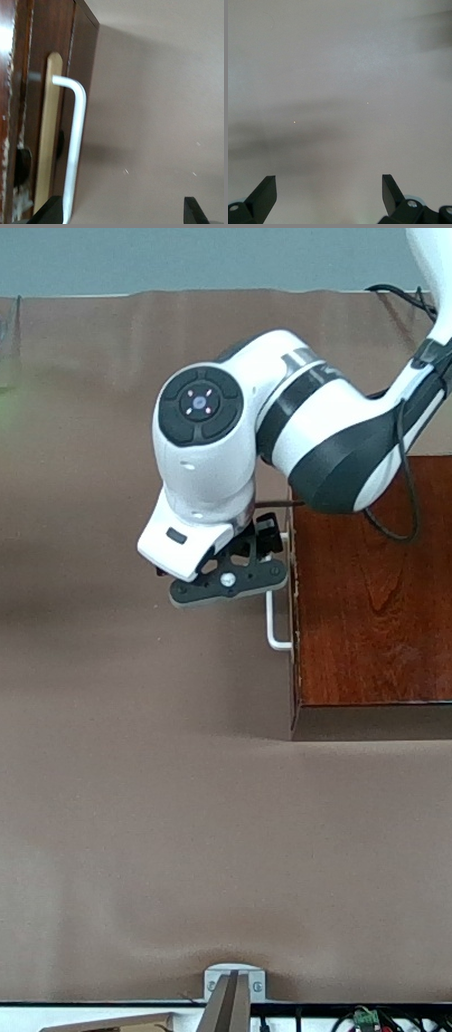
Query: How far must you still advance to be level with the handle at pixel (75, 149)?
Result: 1.7 inches from the fingertips.
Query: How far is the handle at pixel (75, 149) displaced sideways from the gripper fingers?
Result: For the handle at pixel (75, 149): 2.0 inches to the left.
